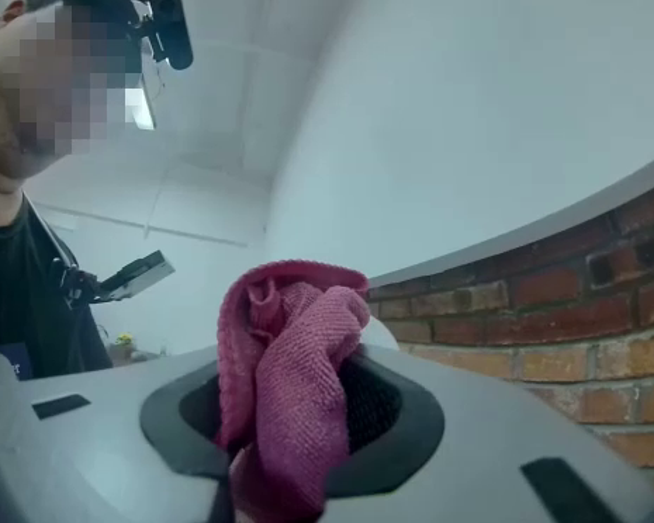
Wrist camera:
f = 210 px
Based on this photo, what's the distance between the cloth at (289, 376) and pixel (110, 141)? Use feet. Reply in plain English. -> That's roughly 13.6ft.
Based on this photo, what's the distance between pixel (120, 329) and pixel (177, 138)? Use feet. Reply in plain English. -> That's roughly 8.0ft.
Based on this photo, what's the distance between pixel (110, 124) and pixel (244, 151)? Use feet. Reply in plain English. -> That's roughly 7.3ft.
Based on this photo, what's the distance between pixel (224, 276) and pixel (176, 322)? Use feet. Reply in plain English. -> That's roughly 2.5ft.
